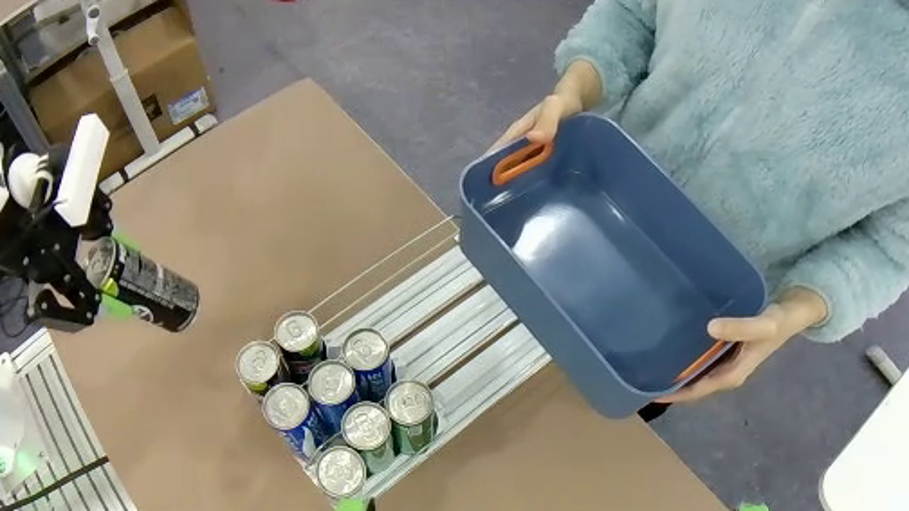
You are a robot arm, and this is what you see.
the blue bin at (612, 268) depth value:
70.2 centimetres.
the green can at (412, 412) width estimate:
4.8 centimetres.
